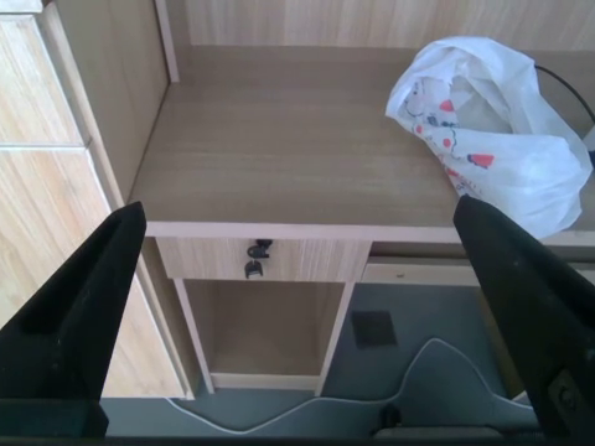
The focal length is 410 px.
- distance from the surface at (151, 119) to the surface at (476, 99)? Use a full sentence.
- Measured in 3D, the distance from the surface at (151, 119) to the surface at (476, 99) is 52.9 centimetres.
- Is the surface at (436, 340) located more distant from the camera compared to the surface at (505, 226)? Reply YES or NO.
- YES
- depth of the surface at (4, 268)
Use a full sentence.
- In camera coordinates, the surface at (4, 268) has a depth of 54.0 centimetres.
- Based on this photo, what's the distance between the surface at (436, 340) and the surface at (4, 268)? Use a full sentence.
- The distance separating the surface at (436, 340) and the surface at (4, 268) is roughly 106.4 centimetres.
